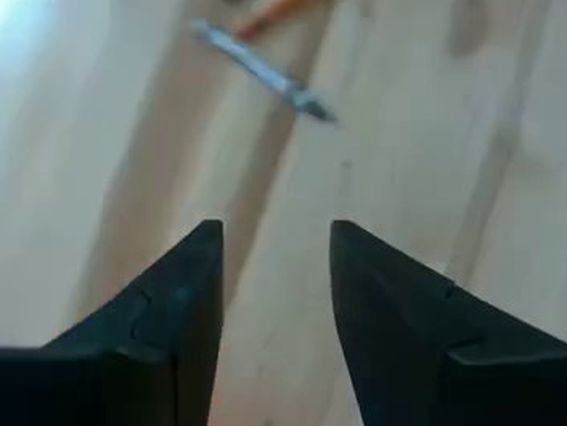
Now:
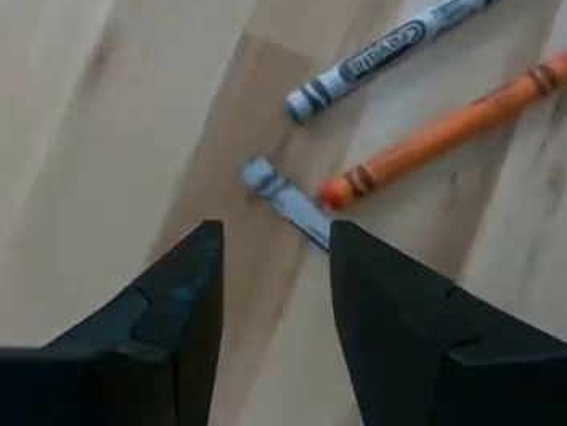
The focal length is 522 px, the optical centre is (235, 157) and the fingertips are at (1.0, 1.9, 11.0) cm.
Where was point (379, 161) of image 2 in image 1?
[267, 11]
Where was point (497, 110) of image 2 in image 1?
out of view
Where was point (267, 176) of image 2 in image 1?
[204, 25]
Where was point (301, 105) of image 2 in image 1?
out of view
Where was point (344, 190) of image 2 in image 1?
[249, 29]
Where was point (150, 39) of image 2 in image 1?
out of view
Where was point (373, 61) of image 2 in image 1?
out of view
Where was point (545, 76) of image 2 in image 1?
out of view
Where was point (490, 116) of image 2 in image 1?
out of view
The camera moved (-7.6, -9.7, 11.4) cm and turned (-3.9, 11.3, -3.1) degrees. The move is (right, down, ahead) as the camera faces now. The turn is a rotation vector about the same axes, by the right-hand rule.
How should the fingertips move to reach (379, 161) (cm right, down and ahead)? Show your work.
Same point in image 1: (267, 11)
Lens distortion: small
Corrected for the turn = (267, 11) rotated by (3.9, -11.3, 3.1) degrees = (172, -30)
Disparity in x = 172 − 379 = -207 px
Pixels from centre = 172 − 235 = -63 px
Depth = (focal length × move right − pixels from centre × move ahead) ÷ disparity = (522 × (-7.6) − (-63) × 11.4) ÷ (-207) = (-3967.2 − (-718.2)) ÷ (-207) = -3249 ÷ (-207) = 15.7 cm
Right of the camera = (x − centre x) × depth ÷ focal length = (379 − 235) × 15.7 ÷ 522 = 4.3 cm
Down from the camera = (y − centre y) × depth ÷ focal length = (161 − 157) × 15.7 ÷ 522 = 0.1 cm
From the fingertips = (right, down, depth) − fingertips = (4.3, 0.1, 15.7) − (1.0, 1.9, 11.0) = (3.3, -1.8, 4.7) cm
Between the fingers? no
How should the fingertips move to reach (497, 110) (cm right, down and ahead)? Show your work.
Same point in image 1: out of view, so can't triangulate
Estimated depth ≈ 15.1 cm
Right of the camera = (x − centre x) × depth ÷ focal length = (497 − 235) × 15.1 ÷ 522 = 7.6 cm
Down from the camera = (y − centre y) × depth ÷ focal length = (110 − 157) × 15.1 ÷ 522 = -1.4 cm
From the fingertips = (right, down, depth) − fingertips = (7.6, -1.4, 15.1) − (1.0, 1.9, 11.0) = (6.6, -3.3, 4.1) cm
Between the fingers? no
